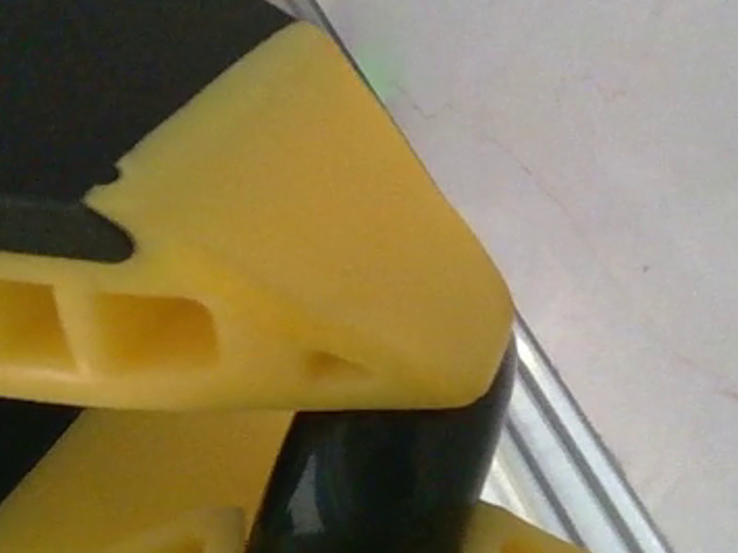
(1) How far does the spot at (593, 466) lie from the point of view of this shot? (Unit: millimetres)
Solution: 329 millimetres
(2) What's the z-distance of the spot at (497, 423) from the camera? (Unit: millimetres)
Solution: 84 millimetres
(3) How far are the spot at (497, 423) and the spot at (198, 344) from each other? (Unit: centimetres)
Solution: 3.1 centimetres
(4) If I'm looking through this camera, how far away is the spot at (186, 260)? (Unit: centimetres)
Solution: 6.5 centimetres
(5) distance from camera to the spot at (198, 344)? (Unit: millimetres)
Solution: 74 millimetres
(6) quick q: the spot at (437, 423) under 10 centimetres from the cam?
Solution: yes
